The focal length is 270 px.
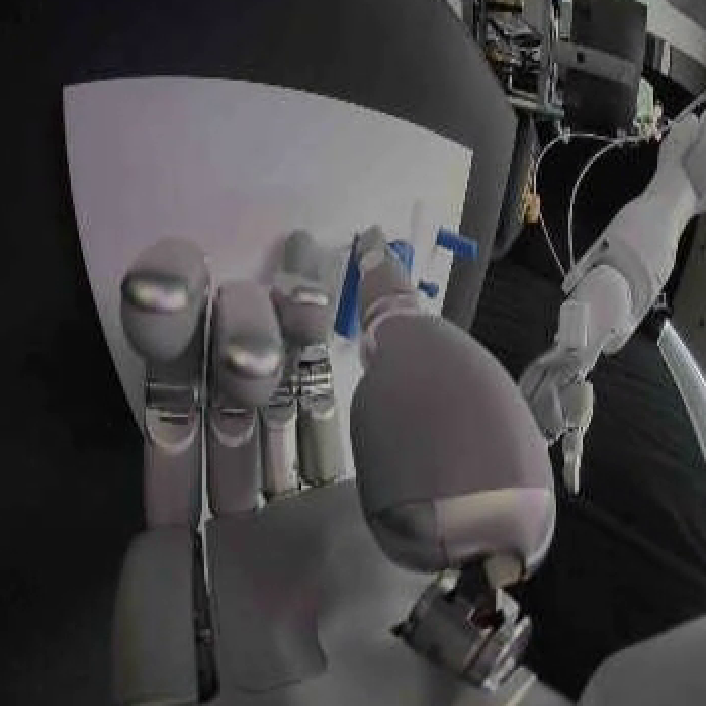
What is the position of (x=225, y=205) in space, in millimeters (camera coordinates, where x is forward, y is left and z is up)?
(96, 52, 47)

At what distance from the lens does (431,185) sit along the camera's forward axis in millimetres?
227

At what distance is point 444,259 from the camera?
0.323m

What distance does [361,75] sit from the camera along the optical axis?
0.399 feet

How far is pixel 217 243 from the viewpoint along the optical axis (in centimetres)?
9.9

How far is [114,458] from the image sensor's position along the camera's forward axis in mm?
92

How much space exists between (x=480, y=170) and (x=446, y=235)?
0.200 meters

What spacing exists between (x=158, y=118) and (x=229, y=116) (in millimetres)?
28

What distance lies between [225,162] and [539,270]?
2972 mm

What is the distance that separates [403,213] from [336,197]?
0.082m

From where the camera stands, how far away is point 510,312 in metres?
1.739

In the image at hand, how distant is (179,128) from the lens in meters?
0.069

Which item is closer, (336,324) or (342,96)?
(342,96)

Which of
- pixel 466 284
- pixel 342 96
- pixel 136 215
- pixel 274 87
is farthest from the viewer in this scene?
pixel 466 284

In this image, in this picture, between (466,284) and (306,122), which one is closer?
(306,122)

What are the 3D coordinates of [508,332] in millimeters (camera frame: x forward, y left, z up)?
(1572, -996, 89)

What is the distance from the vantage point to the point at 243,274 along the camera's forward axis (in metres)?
0.115

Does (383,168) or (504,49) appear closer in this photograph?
(383,168)

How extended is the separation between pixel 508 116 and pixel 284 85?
0.549 meters

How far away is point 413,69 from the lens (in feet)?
0.501

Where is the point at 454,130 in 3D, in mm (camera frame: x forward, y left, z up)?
(235, -109, 185)

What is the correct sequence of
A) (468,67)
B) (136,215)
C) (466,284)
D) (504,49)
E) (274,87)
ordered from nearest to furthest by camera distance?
(136,215) → (274,87) → (468,67) → (466,284) → (504,49)
